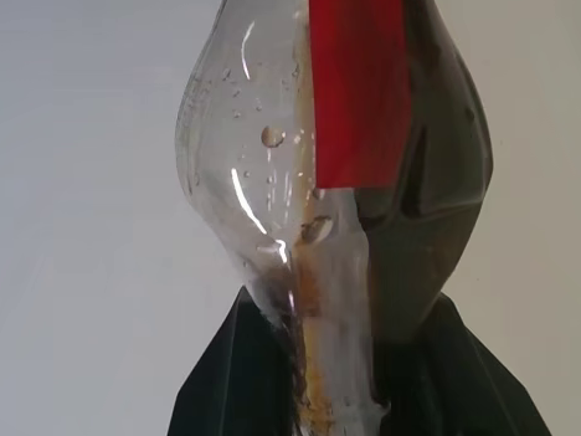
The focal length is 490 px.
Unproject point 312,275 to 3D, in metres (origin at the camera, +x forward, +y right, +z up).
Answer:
(0.064, 0.003, -0.008)

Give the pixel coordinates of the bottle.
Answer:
(329, 163)

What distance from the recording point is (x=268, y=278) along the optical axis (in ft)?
0.221

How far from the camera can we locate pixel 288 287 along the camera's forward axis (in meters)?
0.066

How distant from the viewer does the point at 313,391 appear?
0.230 ft

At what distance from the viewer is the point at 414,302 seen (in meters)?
0.068

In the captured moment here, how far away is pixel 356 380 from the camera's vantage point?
0.069m

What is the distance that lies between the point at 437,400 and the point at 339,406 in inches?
0.57

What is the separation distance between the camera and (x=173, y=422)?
0.062 meters

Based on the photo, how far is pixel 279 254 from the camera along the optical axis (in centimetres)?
6.5

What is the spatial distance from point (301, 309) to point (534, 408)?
35mm

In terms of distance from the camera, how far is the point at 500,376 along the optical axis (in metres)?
0.066

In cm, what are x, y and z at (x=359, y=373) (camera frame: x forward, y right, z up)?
(6.9, 1.0, -2.2)
